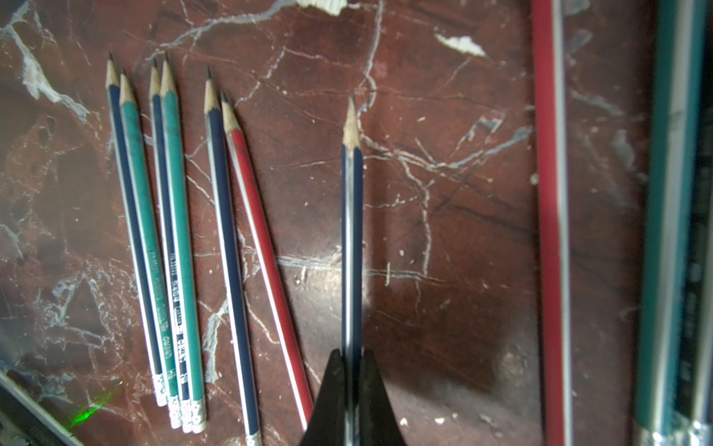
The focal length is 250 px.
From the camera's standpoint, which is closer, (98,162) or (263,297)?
(263,297)

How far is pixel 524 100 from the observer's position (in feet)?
0.260

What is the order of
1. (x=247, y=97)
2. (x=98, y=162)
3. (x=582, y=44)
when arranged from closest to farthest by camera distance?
(x=582, y=44) → (x=247, y=97) → (x=98, y=162)

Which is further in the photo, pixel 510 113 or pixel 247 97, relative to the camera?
pixel 247 97

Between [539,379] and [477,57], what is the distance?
0.105 meters

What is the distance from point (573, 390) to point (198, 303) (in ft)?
0.551

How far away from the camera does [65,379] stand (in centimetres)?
19.4

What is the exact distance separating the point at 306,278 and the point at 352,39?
0.091m

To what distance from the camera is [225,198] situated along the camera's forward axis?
0.379ft

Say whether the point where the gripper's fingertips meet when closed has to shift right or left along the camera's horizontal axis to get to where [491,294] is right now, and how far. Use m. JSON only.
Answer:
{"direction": "right", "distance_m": 0.050}

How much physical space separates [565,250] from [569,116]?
0.039 m

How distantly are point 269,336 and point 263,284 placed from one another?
0.082 ft

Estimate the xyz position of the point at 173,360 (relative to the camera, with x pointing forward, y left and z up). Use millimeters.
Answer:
(144, 102, -75)

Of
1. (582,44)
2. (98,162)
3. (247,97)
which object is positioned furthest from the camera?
(98,162)

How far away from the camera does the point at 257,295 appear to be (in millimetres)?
123

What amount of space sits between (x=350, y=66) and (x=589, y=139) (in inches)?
3.19

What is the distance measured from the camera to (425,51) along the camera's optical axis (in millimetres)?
86

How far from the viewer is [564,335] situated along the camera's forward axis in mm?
84

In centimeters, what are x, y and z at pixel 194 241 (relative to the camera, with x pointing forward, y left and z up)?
(13.2, 8.2, -1.0)

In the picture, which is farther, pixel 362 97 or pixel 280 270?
pixel 280 270

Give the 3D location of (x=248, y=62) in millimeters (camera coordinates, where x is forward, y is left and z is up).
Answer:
(108, 44, 63)

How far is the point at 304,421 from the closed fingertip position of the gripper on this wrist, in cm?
4.7

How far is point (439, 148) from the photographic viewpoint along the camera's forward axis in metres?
0.089

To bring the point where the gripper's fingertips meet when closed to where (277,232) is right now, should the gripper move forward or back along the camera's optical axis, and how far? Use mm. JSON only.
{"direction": "forward", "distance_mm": 20}

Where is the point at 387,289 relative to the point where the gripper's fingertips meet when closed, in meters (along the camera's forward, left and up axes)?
(0.006, -0.014, 0.024)

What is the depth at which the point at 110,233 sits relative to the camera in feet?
0.504

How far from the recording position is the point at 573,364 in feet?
0.277
